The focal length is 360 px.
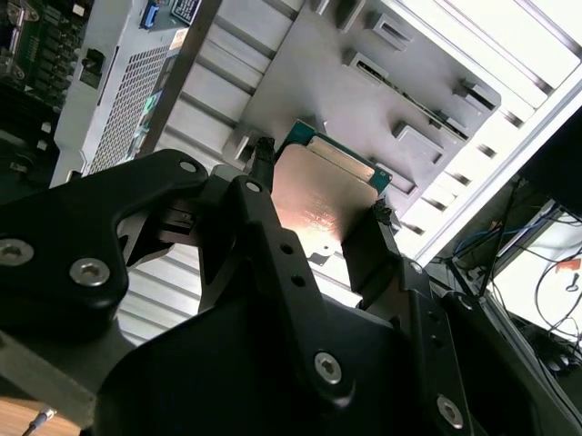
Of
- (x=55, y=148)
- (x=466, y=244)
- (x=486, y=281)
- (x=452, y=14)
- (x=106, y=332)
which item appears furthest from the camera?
(x=466, y=244)

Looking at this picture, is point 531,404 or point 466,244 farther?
point 466,244

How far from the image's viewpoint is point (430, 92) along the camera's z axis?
0.356 meters

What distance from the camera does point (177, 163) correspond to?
4.10 inches

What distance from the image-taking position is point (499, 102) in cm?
34.3

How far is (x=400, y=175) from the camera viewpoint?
0.396 m

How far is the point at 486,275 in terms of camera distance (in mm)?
1186

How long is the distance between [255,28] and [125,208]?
30.7 cm

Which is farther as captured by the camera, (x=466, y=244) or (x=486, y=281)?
(x=466, y=244)

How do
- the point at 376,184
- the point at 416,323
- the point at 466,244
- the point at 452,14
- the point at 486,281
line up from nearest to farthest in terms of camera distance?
the point at 416,323 < the point at 376,184 < the point at 452,14 < the point at 486,281 < the point at 466,244

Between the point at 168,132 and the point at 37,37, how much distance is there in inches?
5.29

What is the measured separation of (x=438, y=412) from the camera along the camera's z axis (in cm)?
6.5

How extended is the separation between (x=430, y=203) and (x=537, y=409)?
37.4 centimetres

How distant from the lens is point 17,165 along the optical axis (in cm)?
33.2

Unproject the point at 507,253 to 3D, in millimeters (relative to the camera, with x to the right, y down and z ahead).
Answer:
(825, 142, 1350)

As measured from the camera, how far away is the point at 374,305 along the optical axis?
11.7 cm

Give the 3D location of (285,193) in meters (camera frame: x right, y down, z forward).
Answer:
(-0.001, -0.009, 0.142)

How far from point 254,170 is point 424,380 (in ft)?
0.275

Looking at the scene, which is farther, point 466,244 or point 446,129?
point 466,244

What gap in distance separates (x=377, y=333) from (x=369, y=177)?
70 mm

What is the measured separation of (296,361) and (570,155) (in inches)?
53.71

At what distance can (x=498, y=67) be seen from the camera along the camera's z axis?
351 mm

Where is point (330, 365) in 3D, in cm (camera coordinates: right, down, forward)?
(0.7, 2.6, 6.3)
